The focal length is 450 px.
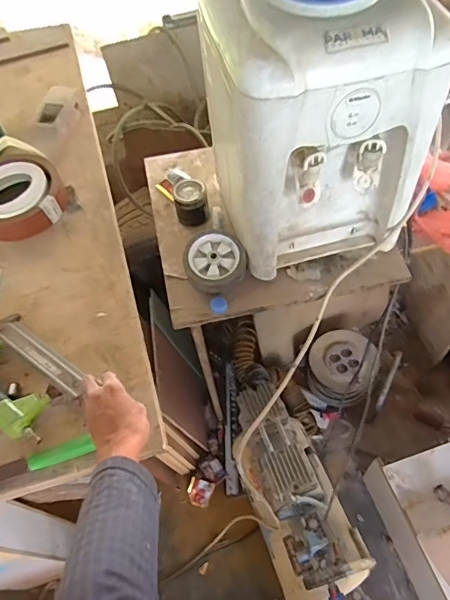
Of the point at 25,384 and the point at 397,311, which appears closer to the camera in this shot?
the point at 25,384

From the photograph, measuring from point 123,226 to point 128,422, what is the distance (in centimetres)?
85.2

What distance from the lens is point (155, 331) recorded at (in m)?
1.33

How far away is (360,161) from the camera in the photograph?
0.74m

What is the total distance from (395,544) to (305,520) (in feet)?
1.58

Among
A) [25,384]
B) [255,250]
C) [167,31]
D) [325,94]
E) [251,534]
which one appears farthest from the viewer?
[167,31]

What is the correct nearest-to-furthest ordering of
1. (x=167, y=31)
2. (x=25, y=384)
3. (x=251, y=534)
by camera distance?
(x=25, y=384) < (x=251, y=534) < (x=167, y=31)

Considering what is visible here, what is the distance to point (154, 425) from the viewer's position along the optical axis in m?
0.66

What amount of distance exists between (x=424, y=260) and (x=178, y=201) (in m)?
0.88

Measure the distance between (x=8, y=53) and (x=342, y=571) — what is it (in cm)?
137.4

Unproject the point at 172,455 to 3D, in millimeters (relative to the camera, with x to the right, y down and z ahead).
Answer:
(-153, 460, 1292)

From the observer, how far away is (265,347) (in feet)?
5.15

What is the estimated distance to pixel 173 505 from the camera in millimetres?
1335

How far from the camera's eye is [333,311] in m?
1.58

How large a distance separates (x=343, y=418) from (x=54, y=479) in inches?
41.39

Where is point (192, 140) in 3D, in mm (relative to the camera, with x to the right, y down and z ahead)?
(-82, -415, 1299)

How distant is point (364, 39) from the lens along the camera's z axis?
0.59 m

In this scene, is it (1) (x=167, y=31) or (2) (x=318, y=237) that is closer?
(2) (x=318, y=237)

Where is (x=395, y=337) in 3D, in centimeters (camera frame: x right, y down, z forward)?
(61.8, 13.8, 160.1)

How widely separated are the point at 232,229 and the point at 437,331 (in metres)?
0.89

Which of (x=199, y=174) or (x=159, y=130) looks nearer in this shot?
(x=199, y=174)

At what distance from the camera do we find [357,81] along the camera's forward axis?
0.61 metres

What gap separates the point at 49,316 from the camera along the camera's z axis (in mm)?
796
